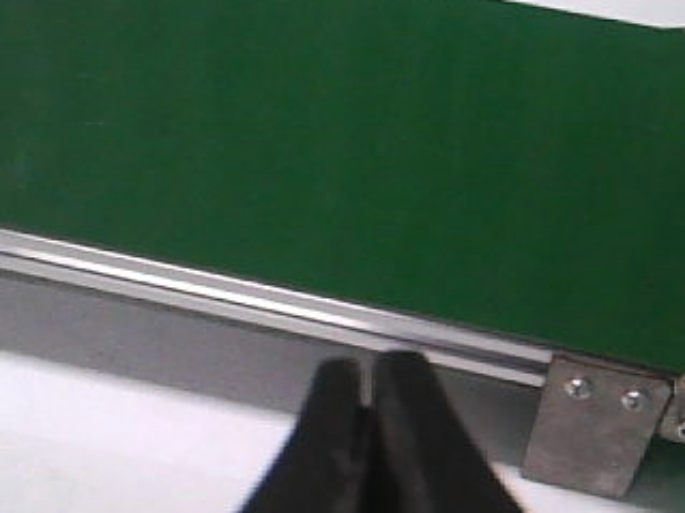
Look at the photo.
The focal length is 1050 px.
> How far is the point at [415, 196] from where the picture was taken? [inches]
12.9in
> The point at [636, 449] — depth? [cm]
31.8cm
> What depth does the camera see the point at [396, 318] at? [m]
0.303m
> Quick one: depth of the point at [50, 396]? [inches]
14.1in
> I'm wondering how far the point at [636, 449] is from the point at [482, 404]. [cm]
5.8cm
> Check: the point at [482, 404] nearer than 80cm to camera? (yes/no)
Yes
